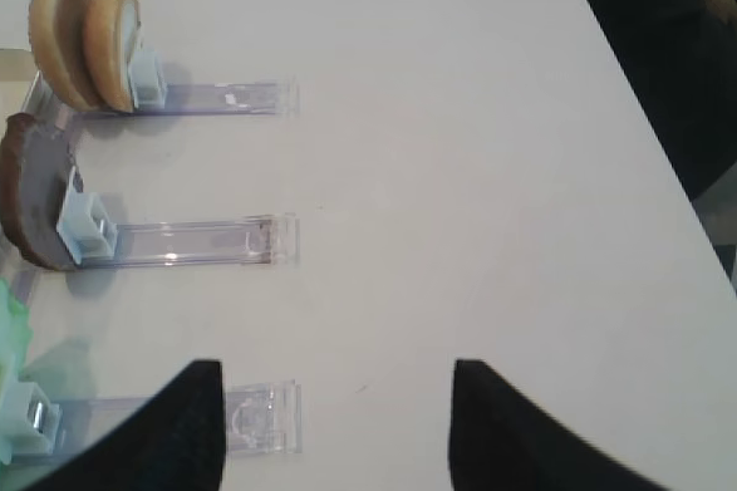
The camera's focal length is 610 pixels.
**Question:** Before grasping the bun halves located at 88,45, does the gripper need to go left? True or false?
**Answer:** True.

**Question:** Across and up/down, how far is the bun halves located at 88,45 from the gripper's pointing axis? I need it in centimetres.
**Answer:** left: 16.6, up: 5.7

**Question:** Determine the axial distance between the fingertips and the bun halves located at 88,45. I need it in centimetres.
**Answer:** 34.0

